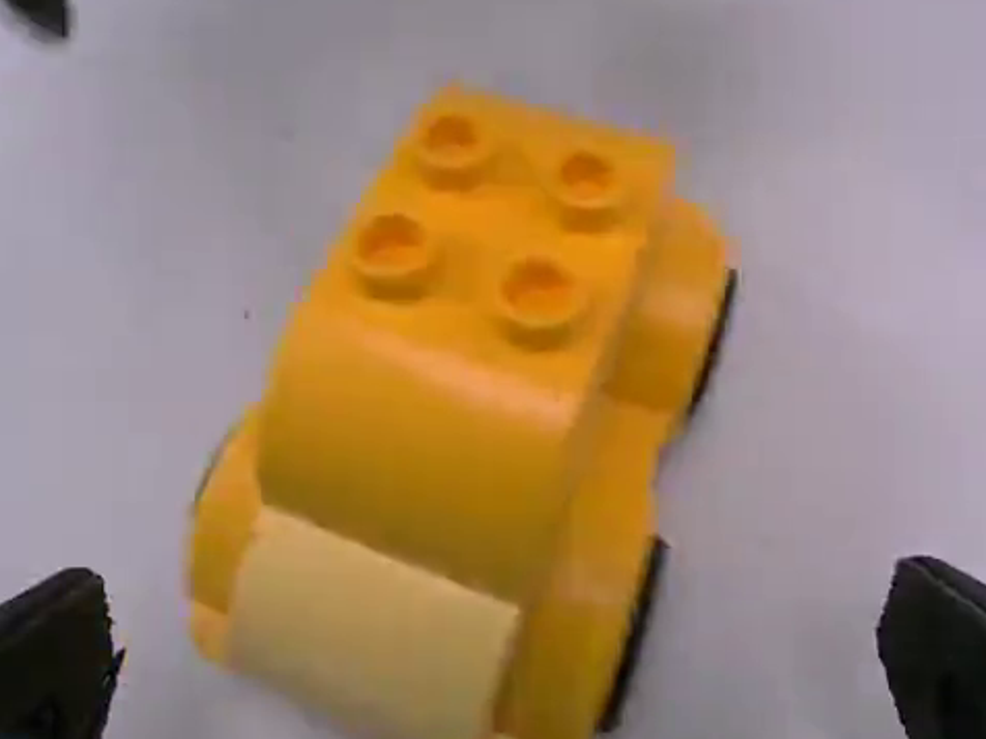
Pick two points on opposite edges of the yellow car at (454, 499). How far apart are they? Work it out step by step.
True span: about 7.9 cm
Edges: (353, 727), (618, 131)
Apparent span = sqrt((618 - 353)^2 + (727 - 131)^2) = 652 px
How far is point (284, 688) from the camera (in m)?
0.098
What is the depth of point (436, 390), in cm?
8.4
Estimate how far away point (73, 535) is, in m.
0.131
